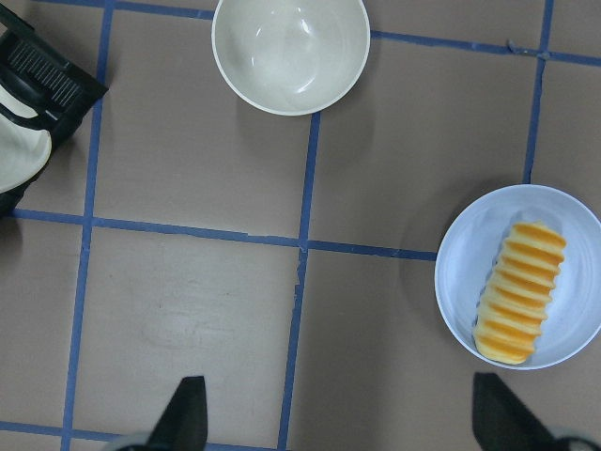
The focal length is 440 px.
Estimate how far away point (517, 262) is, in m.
0.452
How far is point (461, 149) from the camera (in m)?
0.488
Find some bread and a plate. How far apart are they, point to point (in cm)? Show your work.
Bread: at (516, 295), depth ≈ 44.7 cm
Plate: at (470, 246), depth ≈ 48.8 cm
Difference across the image ≈ 5.8 cm
Depth difference = 48.8 - 44.7 = 4.1 cm
Straight-line distance = √(difference across the image² + depth difference²) = √(5.8² + 4.1²) = 7.1 cm
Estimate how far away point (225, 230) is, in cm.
48.5
